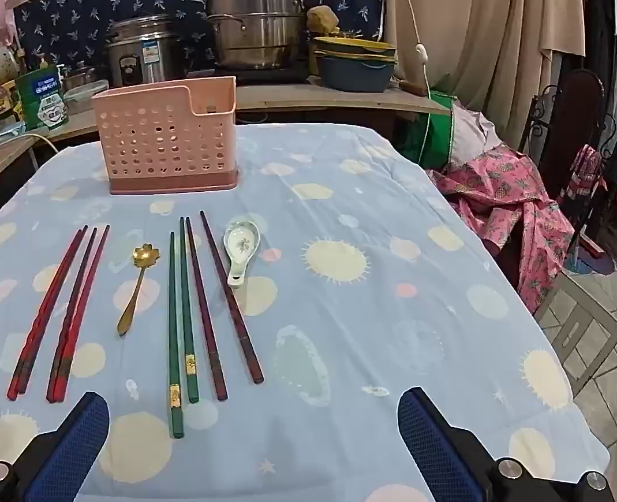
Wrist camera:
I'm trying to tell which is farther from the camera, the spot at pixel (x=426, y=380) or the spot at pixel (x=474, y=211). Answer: The spot at pixel (x=474, y=211)
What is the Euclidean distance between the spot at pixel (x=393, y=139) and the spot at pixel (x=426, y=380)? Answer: About 959 mm
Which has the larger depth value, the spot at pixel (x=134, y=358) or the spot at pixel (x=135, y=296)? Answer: The spot at pixel (x=135, y=296)
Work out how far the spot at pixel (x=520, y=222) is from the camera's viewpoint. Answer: About 858 mm
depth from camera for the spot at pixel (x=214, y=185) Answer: About 466 mm
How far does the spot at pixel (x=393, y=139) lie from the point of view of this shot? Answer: About 1079 mm
